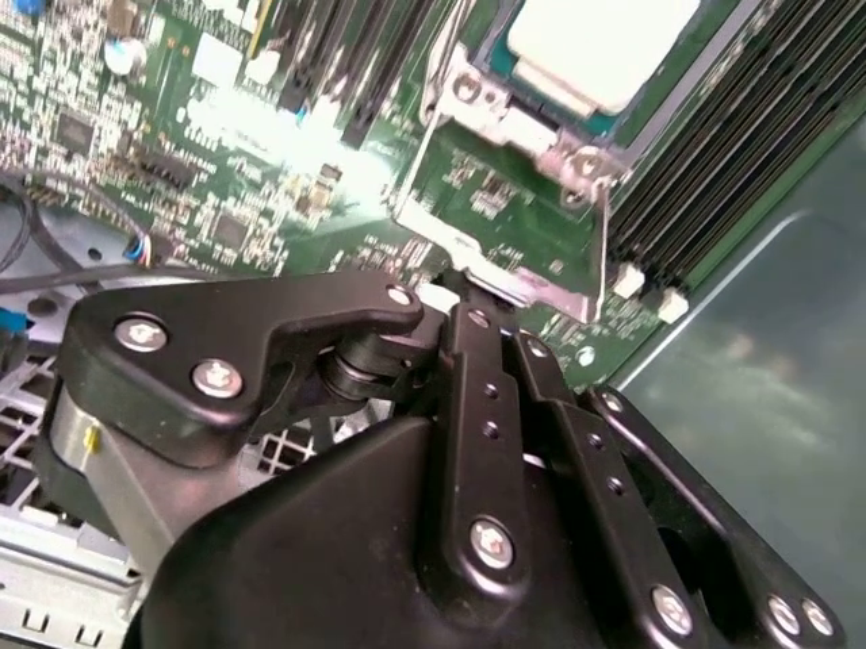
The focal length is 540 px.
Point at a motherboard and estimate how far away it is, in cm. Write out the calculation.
Pixel: (265, 134)
Endpoints: (31, 193), (784, 193)
Size in the image = 784 - 31 = 753 px
True size ~ 26.7 cm
Distance from the camera = focal length * true size / size in the image = 540 * 26.7 / 753 = 19.1 cm
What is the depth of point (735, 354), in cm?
17.9
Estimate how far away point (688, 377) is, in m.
0.194
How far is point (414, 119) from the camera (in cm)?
17.6
